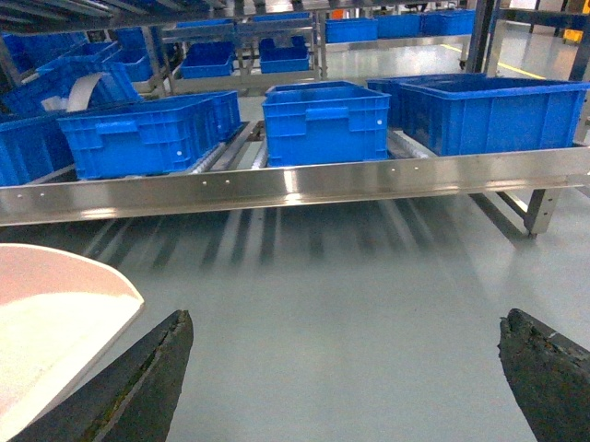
**Question:** Find the distance between the spot at pixel (224, 115) and the camera. Use a full sentence.
**Answer:** From where the picture was taken, the spot at pixel (224, 115) is about 140.2 centimeters away.

**Question:** Who is nearer to the camera, the rack at pixel (539, 207) or the spot at pixel (156, 133)? Use a full sentence.
**Answer:** Measured from the camera, the closer of the rack at pixel (539, 207) and the spot at pixel (156, 133) is the spot at pixel (156, 133).

**Question:** At what distance from the camera does the spot at pixel (79, 91) appear? Use a full sentence.
**Answer:** The distance from the camera to the spot at pixel (79, 91) is 122.8 centimeters.

**Question:** what depth is the spot at pixel (502, 141) at
Use a full sentence.
**Answer:** The camera sees the spot at pixel (502, 141) at a depth of 93.0 centimeters.

**Question:** Looking at this photo, is the spot at pixel (215, 261) farther from the camera than the spot at pixel (115, 18)? Return a boolean.
**Answer:** false

**Question:** What's the depth to the spot at pixel (247, 191)? Use a full sentence.
**Answer:** From where the picture was taken, the spot at pixel (247, 191) is about 91.7 centimeters away.

